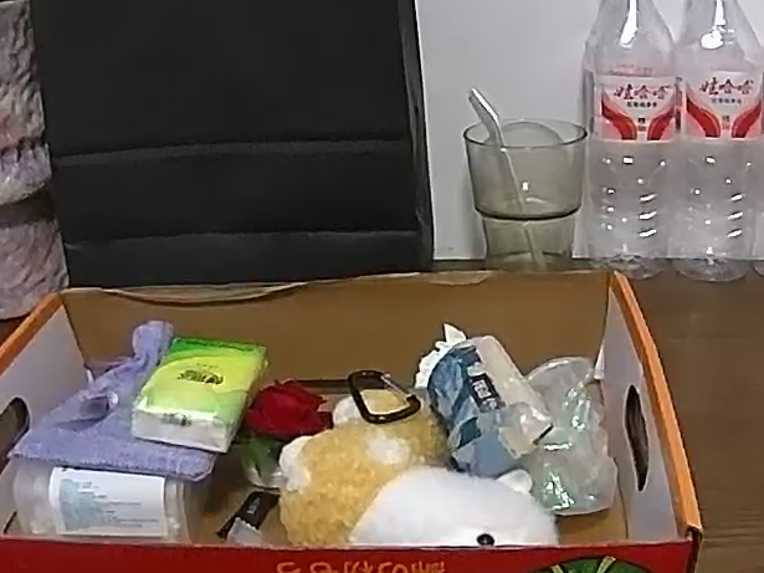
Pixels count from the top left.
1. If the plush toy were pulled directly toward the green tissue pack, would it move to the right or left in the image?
left
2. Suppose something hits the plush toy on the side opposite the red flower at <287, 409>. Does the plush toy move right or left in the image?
left
